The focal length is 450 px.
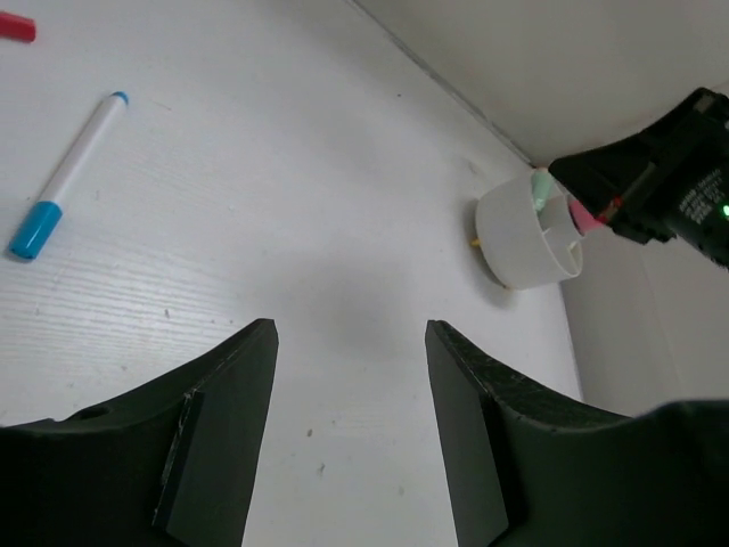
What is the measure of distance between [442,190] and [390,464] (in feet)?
1.13

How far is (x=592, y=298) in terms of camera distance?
82.5cm

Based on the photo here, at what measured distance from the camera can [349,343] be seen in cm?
37.5

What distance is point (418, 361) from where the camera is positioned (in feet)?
1.43

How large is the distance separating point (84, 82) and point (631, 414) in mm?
850

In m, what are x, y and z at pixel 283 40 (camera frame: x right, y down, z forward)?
(-0.081, -0.229, 0.422)

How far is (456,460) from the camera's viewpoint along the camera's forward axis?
0.337 feet

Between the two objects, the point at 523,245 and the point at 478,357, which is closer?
the point at 478,357

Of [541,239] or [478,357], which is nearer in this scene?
[478,357]

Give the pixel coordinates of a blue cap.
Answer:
(38, 228)

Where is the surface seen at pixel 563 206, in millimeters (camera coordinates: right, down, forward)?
(239, -89, 542)

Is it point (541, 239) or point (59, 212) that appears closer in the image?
point (59, 212)

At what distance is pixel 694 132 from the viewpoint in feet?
0.86

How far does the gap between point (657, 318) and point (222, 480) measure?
0.83 metres

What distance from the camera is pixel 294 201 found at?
1.225 ft

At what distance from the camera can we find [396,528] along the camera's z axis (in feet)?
1.17

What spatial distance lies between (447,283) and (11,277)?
0.40 metres

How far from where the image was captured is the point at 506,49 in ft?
2.19
